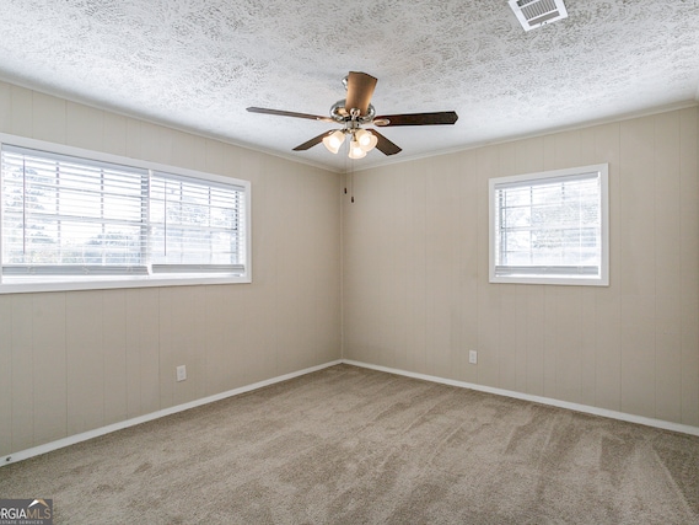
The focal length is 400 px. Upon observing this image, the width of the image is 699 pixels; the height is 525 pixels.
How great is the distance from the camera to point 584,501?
2139mm

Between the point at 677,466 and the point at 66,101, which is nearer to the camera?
the point at 677,466

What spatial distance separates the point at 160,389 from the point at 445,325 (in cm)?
281

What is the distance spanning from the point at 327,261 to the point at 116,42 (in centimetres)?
324

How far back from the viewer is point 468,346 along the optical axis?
413 cm

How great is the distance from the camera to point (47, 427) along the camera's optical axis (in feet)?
9.45

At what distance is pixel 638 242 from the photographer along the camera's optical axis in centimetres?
315

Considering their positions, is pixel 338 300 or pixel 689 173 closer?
pixel 689 173

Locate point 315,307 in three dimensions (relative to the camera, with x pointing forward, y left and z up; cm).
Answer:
(494, 42, -56)

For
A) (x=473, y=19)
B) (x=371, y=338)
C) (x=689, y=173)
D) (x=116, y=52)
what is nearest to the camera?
(x=473, y=19)

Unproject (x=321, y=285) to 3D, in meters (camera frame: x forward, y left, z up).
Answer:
(5.02, 0.35, -0.29)

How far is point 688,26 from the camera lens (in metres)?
1.99

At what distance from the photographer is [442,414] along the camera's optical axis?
340 cm

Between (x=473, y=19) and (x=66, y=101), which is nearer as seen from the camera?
(x=473, y=19)

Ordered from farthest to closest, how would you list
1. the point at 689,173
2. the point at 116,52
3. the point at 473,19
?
the point at 689,173
the point at 116,52
the point at 473,19

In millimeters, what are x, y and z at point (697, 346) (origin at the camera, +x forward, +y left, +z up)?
(2930, -2641, -635)

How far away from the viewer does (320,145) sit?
13.6 feet

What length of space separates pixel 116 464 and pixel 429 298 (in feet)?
10.3

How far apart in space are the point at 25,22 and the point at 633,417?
4790 mm

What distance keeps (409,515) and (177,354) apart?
247 centimetres

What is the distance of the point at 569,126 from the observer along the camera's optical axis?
11.4ft

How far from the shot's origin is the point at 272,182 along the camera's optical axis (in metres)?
4.45

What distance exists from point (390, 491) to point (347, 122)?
221 cm
